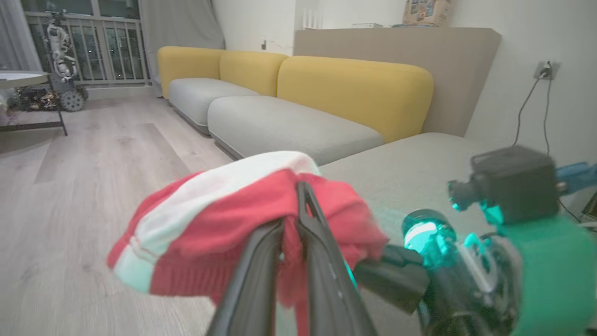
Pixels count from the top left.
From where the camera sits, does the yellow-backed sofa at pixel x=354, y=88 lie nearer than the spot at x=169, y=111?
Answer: yes
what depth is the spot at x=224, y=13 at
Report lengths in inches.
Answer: 122.4
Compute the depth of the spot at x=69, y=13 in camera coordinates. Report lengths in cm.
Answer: 251.9
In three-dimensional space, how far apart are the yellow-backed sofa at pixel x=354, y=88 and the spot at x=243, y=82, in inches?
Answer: 56.0
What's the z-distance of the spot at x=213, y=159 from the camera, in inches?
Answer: 59.9
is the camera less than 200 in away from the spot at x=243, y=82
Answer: yes
